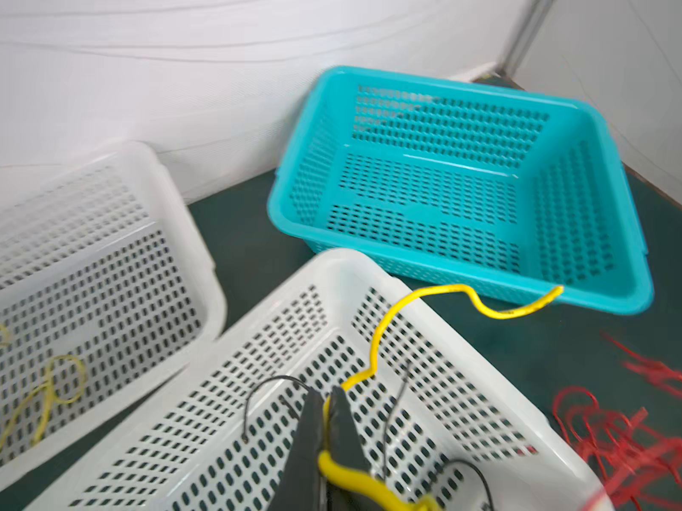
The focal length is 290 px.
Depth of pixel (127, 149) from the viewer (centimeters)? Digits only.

30.9

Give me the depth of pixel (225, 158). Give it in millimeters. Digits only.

405

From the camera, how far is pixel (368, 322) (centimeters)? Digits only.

29.6

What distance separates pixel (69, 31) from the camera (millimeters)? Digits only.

222

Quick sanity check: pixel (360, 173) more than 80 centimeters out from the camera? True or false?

false

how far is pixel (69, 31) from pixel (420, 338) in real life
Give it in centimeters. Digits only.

38.6

